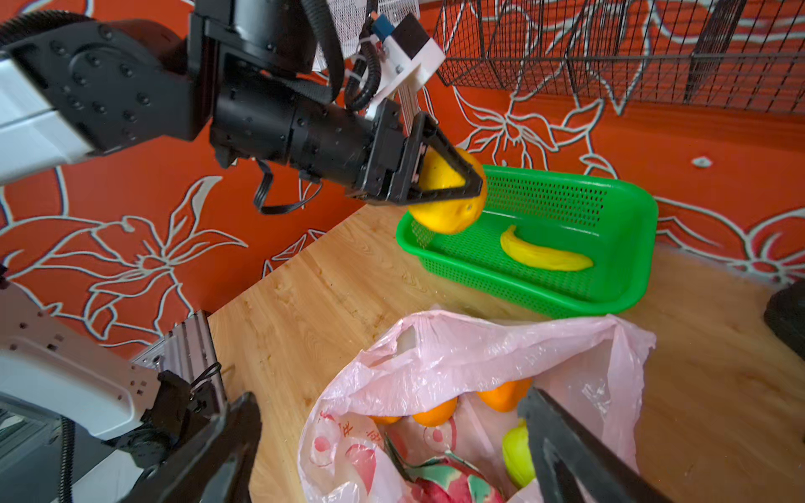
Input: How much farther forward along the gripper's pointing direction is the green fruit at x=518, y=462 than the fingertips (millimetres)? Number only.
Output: 103
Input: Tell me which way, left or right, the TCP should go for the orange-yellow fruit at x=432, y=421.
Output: right
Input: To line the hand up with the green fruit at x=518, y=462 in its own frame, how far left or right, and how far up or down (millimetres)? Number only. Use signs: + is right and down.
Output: (+133, +236)
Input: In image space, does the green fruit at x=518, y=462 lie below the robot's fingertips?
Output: yes
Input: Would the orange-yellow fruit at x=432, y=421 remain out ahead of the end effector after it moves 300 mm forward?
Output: no
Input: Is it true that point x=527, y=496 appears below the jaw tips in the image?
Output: yes
